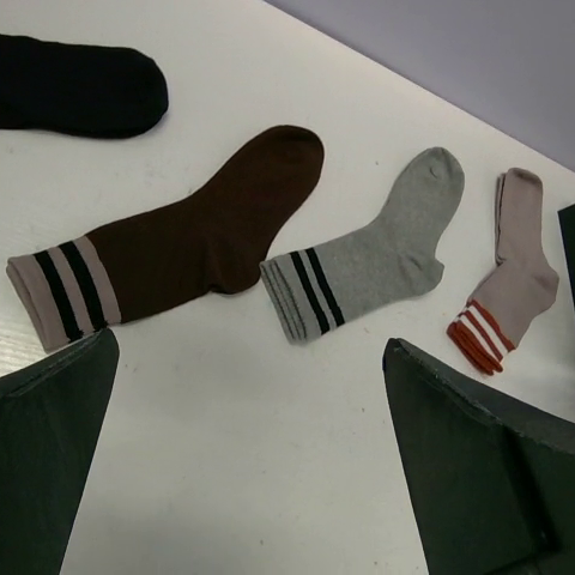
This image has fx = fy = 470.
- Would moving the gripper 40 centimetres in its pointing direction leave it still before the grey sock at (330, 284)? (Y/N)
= N
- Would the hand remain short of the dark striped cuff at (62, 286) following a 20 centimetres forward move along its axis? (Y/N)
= N
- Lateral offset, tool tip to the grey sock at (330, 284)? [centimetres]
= right by 6.2
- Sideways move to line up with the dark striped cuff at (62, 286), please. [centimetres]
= left by 14.4
